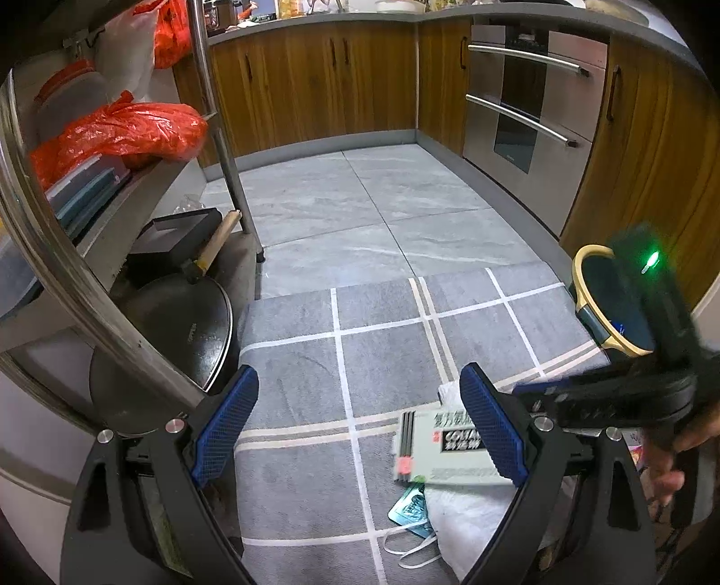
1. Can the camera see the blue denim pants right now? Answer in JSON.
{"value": false}
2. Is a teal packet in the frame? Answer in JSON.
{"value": true}
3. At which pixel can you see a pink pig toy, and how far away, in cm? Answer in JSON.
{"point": null, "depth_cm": null}
